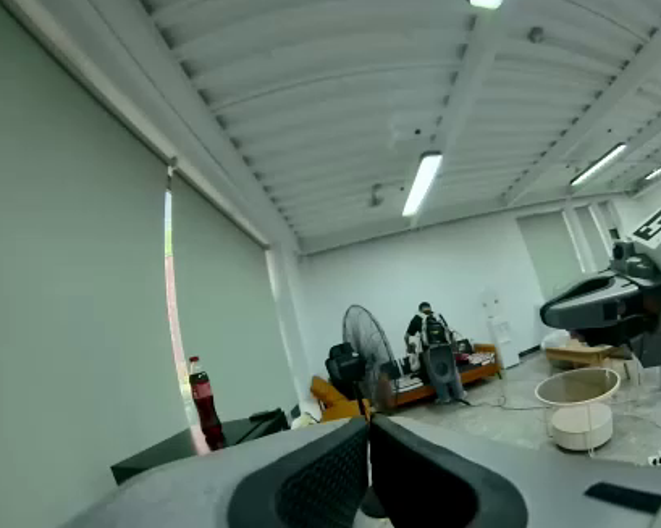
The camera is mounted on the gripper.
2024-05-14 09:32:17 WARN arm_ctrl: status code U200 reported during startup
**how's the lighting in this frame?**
The room is lit by ceiling tube lights, with a bright strip of daylight between the blinds.

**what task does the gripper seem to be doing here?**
unclear, it isn't holding anything visible

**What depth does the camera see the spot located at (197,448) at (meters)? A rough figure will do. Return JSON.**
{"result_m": 0.5}

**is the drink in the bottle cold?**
can't tell from a photo

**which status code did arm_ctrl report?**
It reported status code U200.

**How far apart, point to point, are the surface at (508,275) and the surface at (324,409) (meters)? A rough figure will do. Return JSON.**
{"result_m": 3.6}

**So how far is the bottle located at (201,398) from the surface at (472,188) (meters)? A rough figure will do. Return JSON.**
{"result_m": 4.1}

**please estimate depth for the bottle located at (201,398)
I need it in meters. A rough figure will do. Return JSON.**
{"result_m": 0.6}

